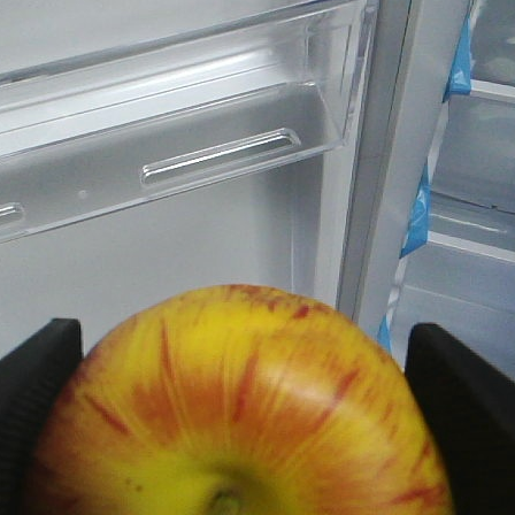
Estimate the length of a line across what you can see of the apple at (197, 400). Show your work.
Real size ≈ 6.0 cm
Edges: (59, 400), (414, 400)
Apparent size = 414 - 59 = 355 px
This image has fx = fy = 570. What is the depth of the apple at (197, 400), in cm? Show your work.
Distance = focal length · real size / apparent size = 570 · 6.0 / 355 = 9.6 cm
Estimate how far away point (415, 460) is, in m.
0.09
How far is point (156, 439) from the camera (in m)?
0.09
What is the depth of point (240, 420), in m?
0.09
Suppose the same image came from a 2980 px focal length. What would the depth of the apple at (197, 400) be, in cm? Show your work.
Distance = focal length · real size / apparent size = 2980 · 6.0 / 355 = 50.4 cm
